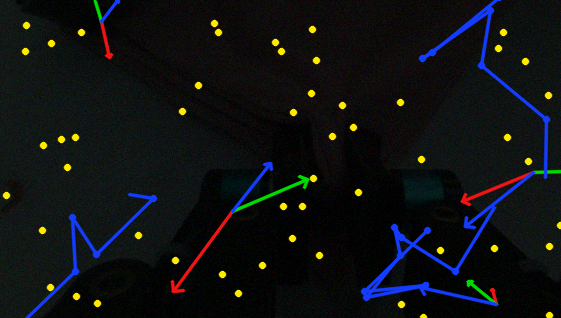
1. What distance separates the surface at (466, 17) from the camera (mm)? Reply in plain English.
From the lens, the surface at (466, 17) is about 125 millimetres away.
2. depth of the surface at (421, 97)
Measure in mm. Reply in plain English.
The camera is separated from the surface at (421, 97) by 113 millimetres.
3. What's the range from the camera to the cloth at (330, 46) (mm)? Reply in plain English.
The picture puts the cloth at (330, 46) at a depth of 118 millimetres.
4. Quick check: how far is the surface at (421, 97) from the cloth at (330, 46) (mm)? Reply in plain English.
Between the surface at (421, 97) and the cloth at (330, 46), the distance is 33 millimetres.
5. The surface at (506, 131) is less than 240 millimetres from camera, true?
yes
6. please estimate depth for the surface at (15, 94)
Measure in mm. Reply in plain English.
In camera coordinates, the surface at (15, 94) has a depth of 134 millimetres.
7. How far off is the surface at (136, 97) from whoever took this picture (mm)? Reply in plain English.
The surface at (136, 97) sits 132 millimetres from the camera.
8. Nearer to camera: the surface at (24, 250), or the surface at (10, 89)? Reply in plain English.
Between the surface at (24, 250) and the surface at (10, 89), the lens is nearest to the surface at (24, 250).
